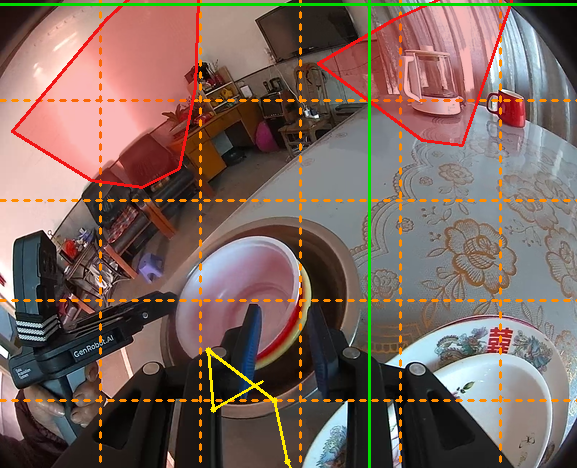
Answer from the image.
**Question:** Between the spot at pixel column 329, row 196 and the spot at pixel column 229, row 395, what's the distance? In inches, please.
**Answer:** 10.7 in

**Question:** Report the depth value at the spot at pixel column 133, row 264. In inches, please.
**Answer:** 87.0 in

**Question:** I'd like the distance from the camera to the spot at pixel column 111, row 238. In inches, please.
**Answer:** 71.9 in

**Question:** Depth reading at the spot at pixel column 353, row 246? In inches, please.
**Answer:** 8.7 in

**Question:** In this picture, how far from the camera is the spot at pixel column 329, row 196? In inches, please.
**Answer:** 11.5 in

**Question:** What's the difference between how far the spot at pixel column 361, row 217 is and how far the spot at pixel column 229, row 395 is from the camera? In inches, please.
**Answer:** 7.1 in

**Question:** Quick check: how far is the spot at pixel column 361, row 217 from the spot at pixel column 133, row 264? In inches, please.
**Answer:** 107.3 in

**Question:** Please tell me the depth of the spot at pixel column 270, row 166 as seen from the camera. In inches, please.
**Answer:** 90.8 in

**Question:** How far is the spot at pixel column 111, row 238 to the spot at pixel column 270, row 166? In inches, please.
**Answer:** 75.5 in

